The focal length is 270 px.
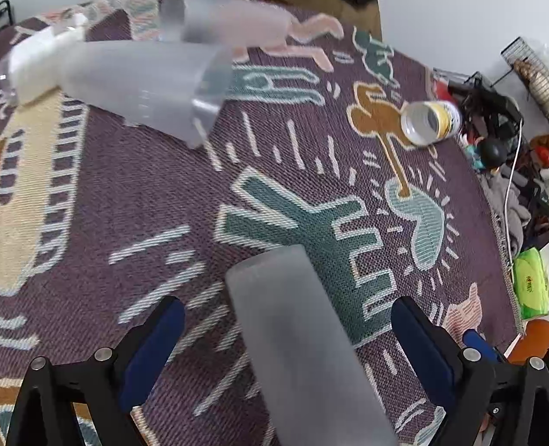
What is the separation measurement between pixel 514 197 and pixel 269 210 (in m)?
0.50

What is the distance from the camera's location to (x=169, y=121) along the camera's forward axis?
0.567 feet

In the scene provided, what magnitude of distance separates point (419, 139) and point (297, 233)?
0.801 feet

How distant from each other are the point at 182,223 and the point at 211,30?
0.669ft

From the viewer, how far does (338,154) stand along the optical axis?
27.3cm

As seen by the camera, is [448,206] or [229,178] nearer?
[229,178]

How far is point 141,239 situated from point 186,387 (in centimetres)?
11.1

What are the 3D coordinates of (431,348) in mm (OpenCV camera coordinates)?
(53, 43, 72)

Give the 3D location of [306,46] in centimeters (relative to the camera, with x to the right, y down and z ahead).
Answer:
(4.5, -26.7, 33.5)

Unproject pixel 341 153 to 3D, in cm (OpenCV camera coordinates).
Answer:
(7.2, -7.6, 27.6)

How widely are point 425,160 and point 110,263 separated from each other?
0.40 meters

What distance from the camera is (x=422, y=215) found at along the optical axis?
29.2 centimetres

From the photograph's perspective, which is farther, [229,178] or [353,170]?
[353,170]

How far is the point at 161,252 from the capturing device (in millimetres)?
180

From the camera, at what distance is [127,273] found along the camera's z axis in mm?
167

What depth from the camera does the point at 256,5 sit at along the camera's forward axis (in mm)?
244

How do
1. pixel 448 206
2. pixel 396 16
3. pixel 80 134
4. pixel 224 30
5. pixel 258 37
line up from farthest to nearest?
pixel 396 16 → pixel 448 206 → pixel 258 37 → pixel 224 30 → pixel 80 134

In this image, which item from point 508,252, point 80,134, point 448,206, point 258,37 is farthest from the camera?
point 508,252

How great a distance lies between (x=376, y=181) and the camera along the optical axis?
0.921 ft

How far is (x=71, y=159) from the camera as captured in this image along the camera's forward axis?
0.17 meters

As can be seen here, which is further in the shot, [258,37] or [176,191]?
[258,37]

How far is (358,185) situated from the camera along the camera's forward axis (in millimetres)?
267
